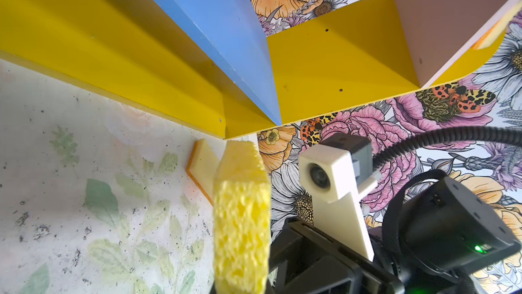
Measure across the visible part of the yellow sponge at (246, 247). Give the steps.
Physical span ≈ 1.7 cm
Opposite edges: (214, 247), (269, 248)
Apparent span = √((269 − 214)² + (248 − 247)²) = 55 px
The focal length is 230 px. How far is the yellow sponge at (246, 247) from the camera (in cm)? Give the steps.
Distance from the camera = focal length × physical span ÷ apparent span = 230 × 1.7 ÷ 55 = 7.1 cm
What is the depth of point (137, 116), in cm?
29.3
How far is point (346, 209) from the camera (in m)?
0.163
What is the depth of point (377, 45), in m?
0.439
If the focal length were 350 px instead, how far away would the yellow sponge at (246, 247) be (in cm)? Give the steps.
Distance from the camera = focal length × physical span ÷ apparent span = 350 × 1.7 ÷ 55 = 10.8 cm
